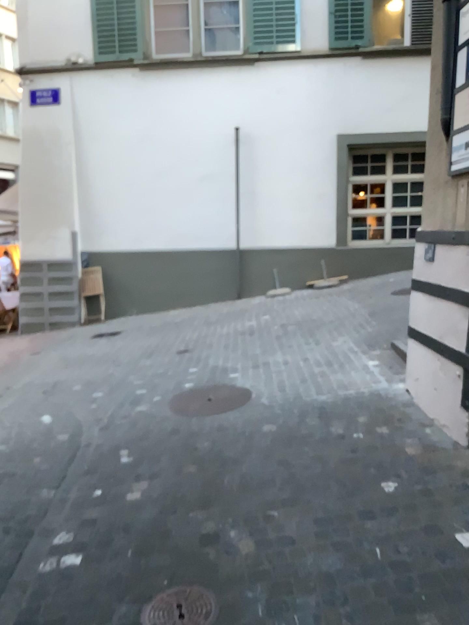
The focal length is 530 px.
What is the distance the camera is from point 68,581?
2.24 metres

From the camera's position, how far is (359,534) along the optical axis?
7.73ft

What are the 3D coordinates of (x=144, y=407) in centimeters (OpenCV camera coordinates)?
(-75, 85, 439)

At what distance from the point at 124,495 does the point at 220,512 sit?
60 cm

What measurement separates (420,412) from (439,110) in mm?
1967

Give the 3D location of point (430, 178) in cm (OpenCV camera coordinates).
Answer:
(128, -83, 344)

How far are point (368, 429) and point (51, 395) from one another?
292 centimetres

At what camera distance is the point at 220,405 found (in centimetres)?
422

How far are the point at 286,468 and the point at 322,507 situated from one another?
1.49 feet

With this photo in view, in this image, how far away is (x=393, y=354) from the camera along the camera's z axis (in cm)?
497

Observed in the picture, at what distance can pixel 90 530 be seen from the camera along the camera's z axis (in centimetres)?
261

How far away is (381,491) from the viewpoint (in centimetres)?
269

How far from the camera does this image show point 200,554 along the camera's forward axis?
7.67ft

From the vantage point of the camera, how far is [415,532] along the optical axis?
7.66 feet

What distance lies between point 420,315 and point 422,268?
12.6 inches

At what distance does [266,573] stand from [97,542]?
2.78 ft

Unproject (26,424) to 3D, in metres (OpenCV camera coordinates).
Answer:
(-1.59, 0.92, 4.06)

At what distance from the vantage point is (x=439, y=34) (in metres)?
3.18
